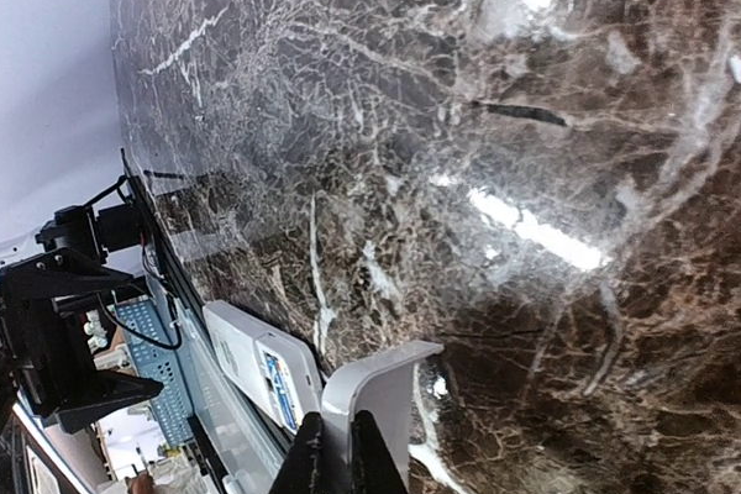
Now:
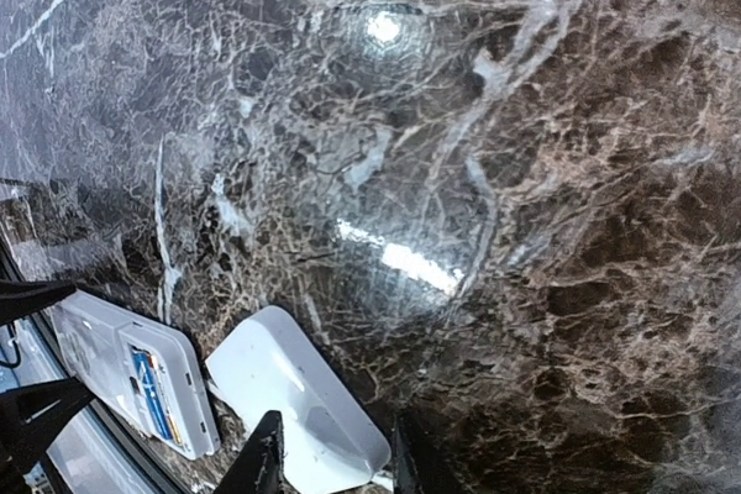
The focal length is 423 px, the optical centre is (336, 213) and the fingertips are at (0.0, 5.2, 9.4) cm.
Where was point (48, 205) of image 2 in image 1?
[208, 220]
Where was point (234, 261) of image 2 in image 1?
[384, 318]
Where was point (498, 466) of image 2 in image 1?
out of view
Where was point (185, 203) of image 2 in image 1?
[339, 257]
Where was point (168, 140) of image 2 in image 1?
[320, 197]
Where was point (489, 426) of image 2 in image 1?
out of view
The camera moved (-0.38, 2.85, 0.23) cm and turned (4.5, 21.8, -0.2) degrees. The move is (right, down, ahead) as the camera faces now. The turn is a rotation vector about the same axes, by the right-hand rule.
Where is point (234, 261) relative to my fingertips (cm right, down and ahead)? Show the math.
Same point in image 1: (384, 318)
Lens distortion: small
With the camera's turn undone = (384, 318) rotated by (-4.5, -21.8, 0.2) degrees = (219, 358)
Disparity in y = 358 − 261 = 97 px
Pixels from centre = 358 − 213 = 145 px
Depth = (focal length × move down − pixels from centre × move ahead) ÷ disparity = (423 × 2.85 − 145 × 0.23) ÷ 97 = (1205.55 − 33.35) ÷ 97 = 1172.2 ÷ 97 = 12.1 cm
Right of the camera = (x − centre x) × depth ÷ focal length = (234 − 336) × 12.1 ÷ 423 = -2.9 cm
Down from the camera = (y − centre y) × depth ÷ focal length = (261 − 213) × 12.1 ÷ 423 = 1.4 cm
From the fingertips = (right, down, depth) − fingertips = (-2.9, 1.4, 12.1) − (0.0, 5.2, 9.4) = (-2.9, -3.8, 2.7) cm
If I closed now, would that point be between the fingertips? no
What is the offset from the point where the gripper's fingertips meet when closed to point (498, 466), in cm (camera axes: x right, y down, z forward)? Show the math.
Same point in image 1: out of view, so can't triangulate
Depth by eye ≈ 8.1 cm
Right of the camera ≈ 3.8 cm
Down from the camera ≈ 5.9 cm
From the fingertips = (right, down, depth) − fingertips = (3.8, 5.9, 8.1) − (0.0, 5.2, 9.4) = (3.8, 0.7, -1.3) cm
If I closed now, would that point be between the fingertips? maybe
